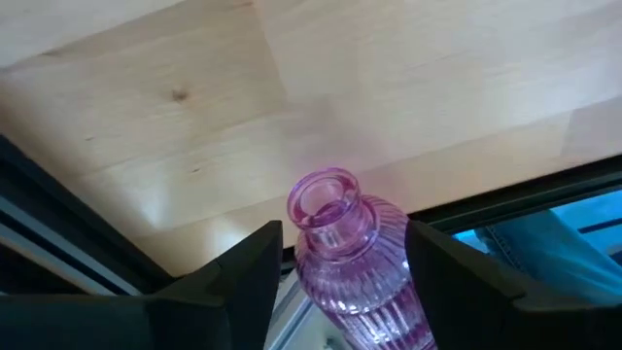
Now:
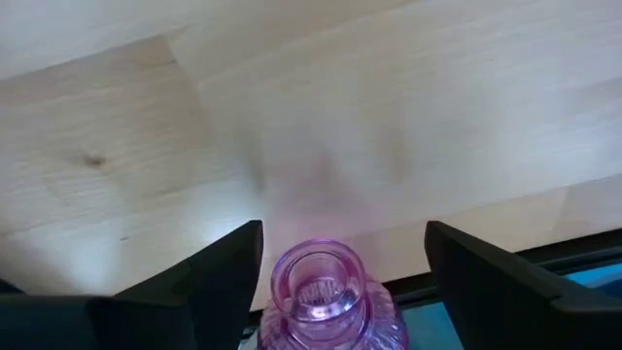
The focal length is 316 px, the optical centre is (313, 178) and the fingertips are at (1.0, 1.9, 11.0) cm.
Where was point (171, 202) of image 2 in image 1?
[231, 136]
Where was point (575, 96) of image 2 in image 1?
[576, 23]
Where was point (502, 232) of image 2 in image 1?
[508, 161]
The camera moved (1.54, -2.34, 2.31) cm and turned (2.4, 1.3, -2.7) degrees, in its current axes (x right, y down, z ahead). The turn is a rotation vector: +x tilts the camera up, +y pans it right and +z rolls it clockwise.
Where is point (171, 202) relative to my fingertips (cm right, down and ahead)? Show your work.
Same point in image 1: (231, 136)
Lens distortion: small
Without the rotation = (231, 136) rotated by (-2.4, -1.3, 2.7) degrees = (225, 145)
Parallax in y = 145 − 202 = -57 px
Pixels from centre = 145 − 178 = -33 px
Depth = (focal length × move down − pixels from centre × move ahead) / parallax = (316 × (-2.34) − (-33) × 2.31) / (-57) = (-739.44 − (-76.23)) / (-57) = -663.21 / (-57) = 11.6 cm
Right of the camera = (x − centre x) × depth / focal length = (171 − 313) × 11.6 / 316 = -5.2 cm
Down from the camera = (y − centre y) × depth / focal length = (202 − 178) × 11.6 / 316 = 0.9 cm
From the fingertips = (right, down, depth) − fingertips = (-5.2, 0.9, 11.6) − (1.0, 1.9, 11.0) = (-6.2, -1.0, 0.6) cm
Between the fingers? no
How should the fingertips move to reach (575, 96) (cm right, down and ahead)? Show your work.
Same point in image 1: (576, 23)
Lens distortion: small
Without the rotation = (576, 23) rotated by (-2.4, -1.3, 2.7) degrees = (566, 54)
Parallax in y = 54 − 96 = -42 px
Pixels from centre = 54 − 178 = -124 px
Depth = (focal length × move down − pixels from centre × move ahead) / parallax = (316 × (-2.34) − (-124) × 2.31) / (-42) = (-739.44 − (-286.44)) / (-42) = -453 / (-42) = 10.8 cm
Right of the camera = (x − centre x) × depth / focal length = (575 − 313) × 10.8 / 316 = 9.0 cm
Down from the camera = (y − centre y) × depth / focal length = (96 − 178) × 10.8 / 316 = -2.8 cm
From the fingertips = (right, down, depth) − fingertips = (9.0, -2.8, 10.8) − (1.0, 1.9, 11.0) = (8.0, -4.7, -0.2) cm
Between the fingers? no
